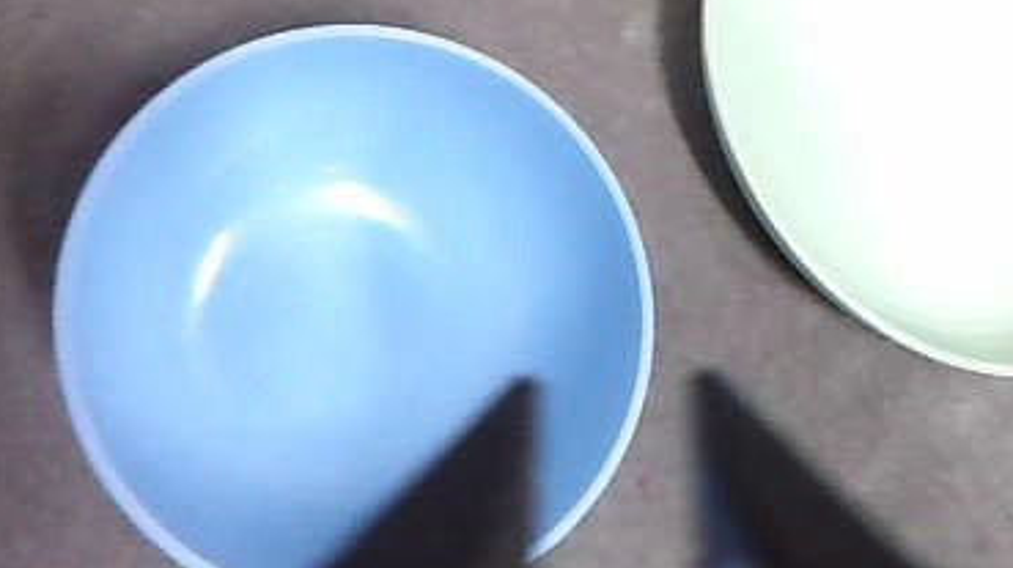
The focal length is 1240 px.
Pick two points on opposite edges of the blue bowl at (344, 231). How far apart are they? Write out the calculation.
Real size ~ 13.9 cm
Opposite edges: (57, 357), (643, 251)
Apparent size = sqrt((643 - 57)**2 + (357 - 251)**2) = 596 px
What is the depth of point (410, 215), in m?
0.344
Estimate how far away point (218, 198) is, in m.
0.321
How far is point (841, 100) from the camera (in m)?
0.426
